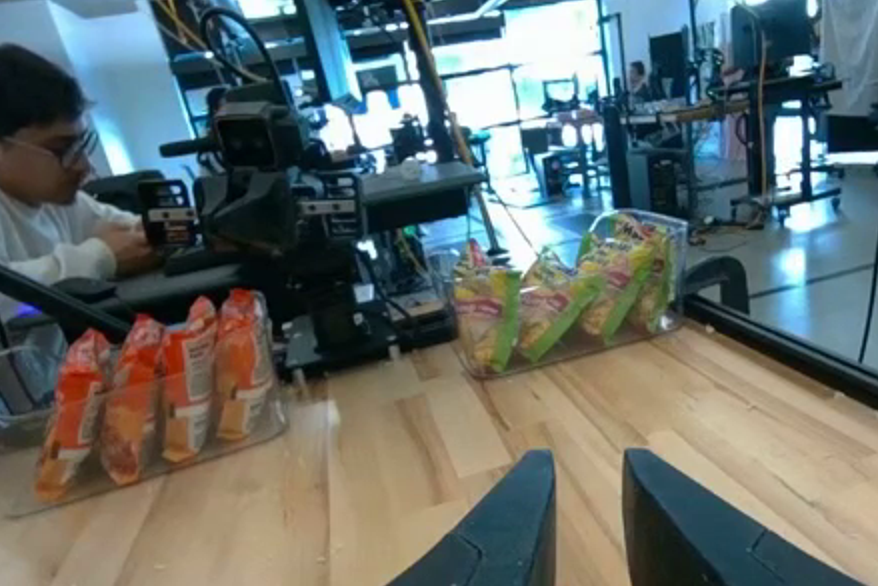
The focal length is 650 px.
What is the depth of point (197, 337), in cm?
56.2
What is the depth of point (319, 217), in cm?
55.4
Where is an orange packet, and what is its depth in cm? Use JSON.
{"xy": [189, 339], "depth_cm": 55.5}
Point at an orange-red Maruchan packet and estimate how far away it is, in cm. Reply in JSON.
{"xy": [83, 375], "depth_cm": 53.0}
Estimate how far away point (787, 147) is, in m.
4.581
